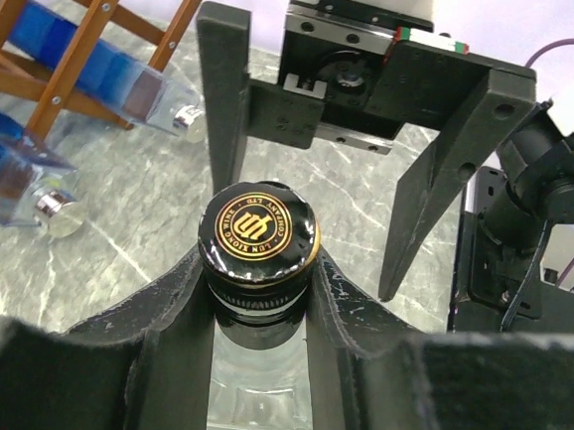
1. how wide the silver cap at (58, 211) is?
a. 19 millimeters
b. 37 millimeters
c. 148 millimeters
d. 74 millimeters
b.
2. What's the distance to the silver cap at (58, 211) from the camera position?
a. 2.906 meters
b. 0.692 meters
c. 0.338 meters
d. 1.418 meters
c.
